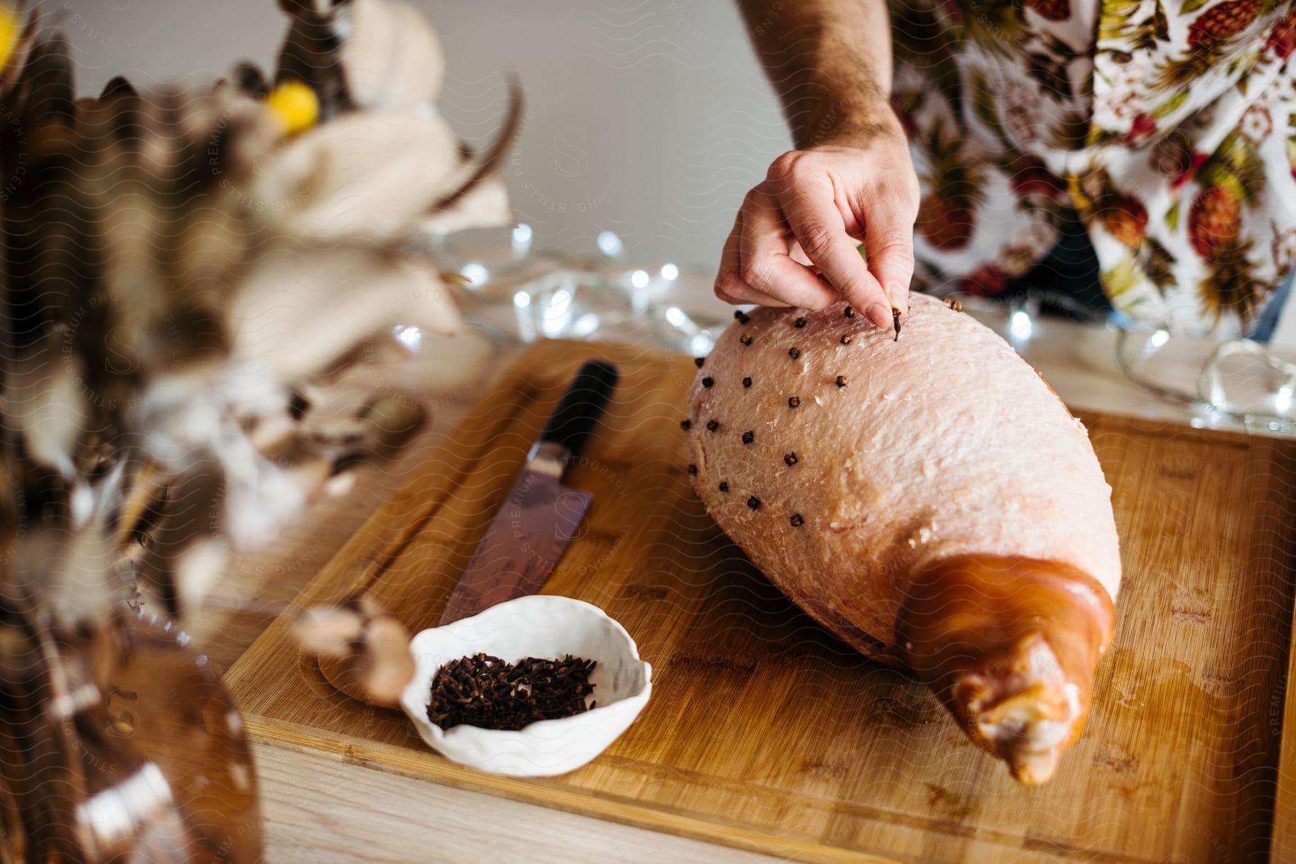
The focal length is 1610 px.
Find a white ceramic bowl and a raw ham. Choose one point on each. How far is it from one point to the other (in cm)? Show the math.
White ceramic bowl: pixel (518, 644), depth ~ 87.5 cm
Raw ham: pixel (920, 509), depth ~ 81.8 cm
Gap across the image ~ 22.2 cm
Depth gap = 87.5 - 81.8 = 5.7 cm
Total distance = sqrt(gap across the image**2 + depth gap**2) = sqrt(22.2**2 + 5.7**2) = 22.9 cm
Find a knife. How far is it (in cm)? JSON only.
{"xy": [537, 506], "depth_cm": 101.7}
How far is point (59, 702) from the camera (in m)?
0.803
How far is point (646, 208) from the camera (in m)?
0.881
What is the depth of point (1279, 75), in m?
1.068
